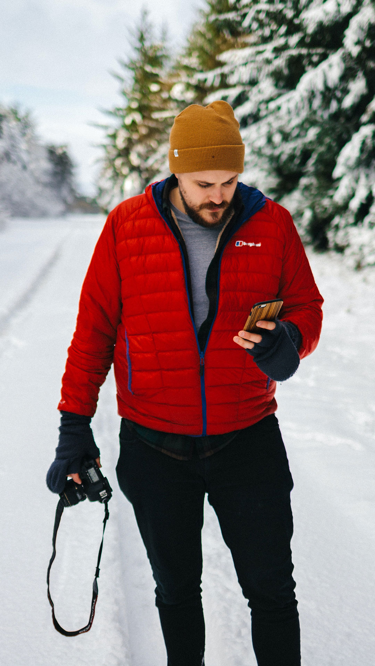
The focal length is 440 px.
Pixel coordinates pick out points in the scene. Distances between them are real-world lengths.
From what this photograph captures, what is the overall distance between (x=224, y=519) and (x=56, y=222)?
3342 cm

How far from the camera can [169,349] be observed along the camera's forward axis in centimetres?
143

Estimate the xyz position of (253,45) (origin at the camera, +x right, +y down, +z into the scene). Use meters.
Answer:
(1.36, -5.87, 9.08)

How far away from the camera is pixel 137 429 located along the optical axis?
1.51 metres

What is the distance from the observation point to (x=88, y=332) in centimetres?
153

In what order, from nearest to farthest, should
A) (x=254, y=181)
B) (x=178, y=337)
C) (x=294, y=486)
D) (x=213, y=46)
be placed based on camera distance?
(x=178, y=337)
(x=294, y=486)
(x=254, y=181)
(x=213, y=46)

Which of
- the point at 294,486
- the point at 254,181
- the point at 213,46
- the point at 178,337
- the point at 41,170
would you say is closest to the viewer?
the point at 178,337

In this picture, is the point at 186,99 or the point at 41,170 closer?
the point at 186,99

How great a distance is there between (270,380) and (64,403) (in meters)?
0.72

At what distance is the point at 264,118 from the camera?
8539 mm

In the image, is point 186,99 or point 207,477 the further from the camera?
point 186,99

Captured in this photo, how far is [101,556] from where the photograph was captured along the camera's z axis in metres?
2.23

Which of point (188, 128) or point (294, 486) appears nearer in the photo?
point (188, 128)

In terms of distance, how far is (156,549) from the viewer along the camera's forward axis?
55.1 inches

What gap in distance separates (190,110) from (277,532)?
1379 mm

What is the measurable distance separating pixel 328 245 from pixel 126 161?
2144 centimetres

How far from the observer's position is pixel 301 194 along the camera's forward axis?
822cm

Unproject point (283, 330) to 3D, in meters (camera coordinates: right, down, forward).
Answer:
(0.28, -0.01, 1.32)

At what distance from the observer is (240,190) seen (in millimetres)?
1545

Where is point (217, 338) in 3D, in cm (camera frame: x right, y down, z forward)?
(9, 2, 141)

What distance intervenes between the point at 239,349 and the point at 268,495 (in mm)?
464

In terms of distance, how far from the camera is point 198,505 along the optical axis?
1447 millimetres

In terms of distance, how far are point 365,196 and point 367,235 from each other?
0.58 meters
